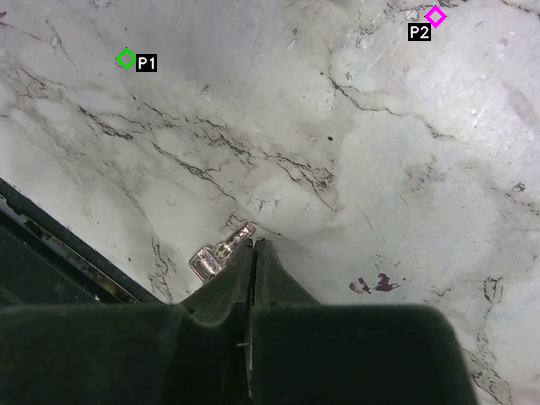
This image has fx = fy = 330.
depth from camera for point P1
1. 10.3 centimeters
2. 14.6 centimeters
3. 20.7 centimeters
2. 14.6 centimeters
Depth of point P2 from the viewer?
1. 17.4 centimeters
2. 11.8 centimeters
2. 11.8 centimeters
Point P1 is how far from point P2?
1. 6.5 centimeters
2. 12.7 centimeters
2. 12.7 centimeters
